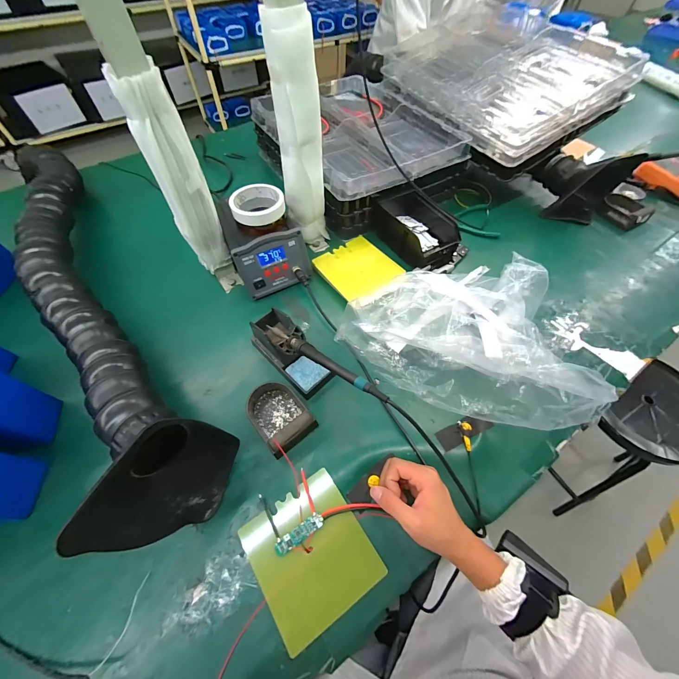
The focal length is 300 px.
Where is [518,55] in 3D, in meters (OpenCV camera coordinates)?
(0.442, -0.699, 0.739)

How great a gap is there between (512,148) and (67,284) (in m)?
0.864

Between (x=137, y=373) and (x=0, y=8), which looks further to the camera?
(x=0, y=8)

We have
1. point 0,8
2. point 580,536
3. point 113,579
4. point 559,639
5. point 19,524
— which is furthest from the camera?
point 0,8

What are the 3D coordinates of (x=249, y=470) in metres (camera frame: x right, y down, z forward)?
(-0.129, 0.188, 0.429)

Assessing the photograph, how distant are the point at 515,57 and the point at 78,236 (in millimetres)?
1156

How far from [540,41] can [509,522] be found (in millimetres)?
1522

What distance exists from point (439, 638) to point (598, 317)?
611mm

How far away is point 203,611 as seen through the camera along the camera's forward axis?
35.2 centimetres

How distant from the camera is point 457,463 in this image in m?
0.418

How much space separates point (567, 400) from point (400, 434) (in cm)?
26.6

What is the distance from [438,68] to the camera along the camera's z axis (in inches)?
30.87

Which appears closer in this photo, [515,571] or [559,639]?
[559,639]

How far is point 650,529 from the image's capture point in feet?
3.564

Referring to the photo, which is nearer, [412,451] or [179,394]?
[412,451]

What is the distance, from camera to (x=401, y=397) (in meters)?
0.474

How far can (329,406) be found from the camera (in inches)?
18.82

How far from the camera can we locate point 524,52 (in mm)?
740

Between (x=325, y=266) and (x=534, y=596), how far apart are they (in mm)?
560

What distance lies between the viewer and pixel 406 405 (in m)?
0.469

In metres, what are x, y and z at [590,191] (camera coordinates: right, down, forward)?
(0.624, -0.368, 0.747)

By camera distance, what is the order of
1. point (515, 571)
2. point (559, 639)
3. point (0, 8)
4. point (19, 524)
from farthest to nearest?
point (0, 8), point (19, 524), point (515, 571), point (559, 639)

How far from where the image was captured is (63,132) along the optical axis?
1950mm
